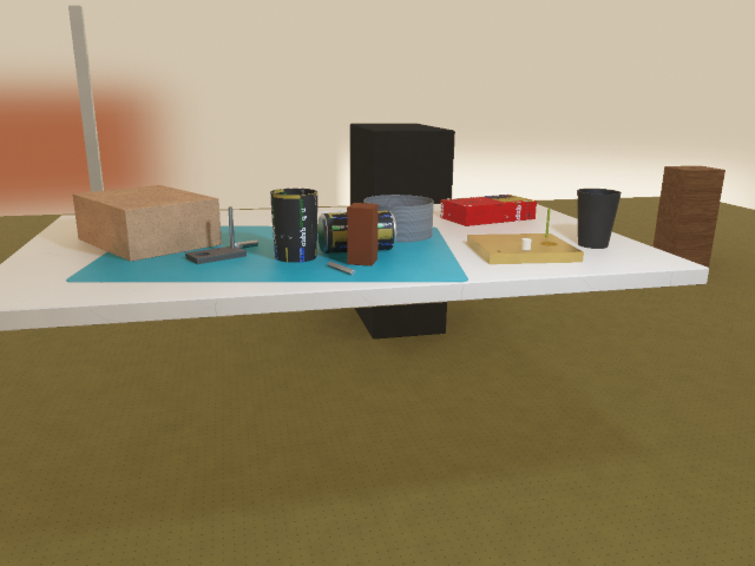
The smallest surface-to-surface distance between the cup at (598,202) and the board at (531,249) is 4.1 cm.
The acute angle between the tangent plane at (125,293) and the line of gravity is 90 deg.
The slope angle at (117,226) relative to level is 90 deg.
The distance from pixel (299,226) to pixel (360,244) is 9.9 cm.
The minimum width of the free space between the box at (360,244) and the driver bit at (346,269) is 2.3 cm.
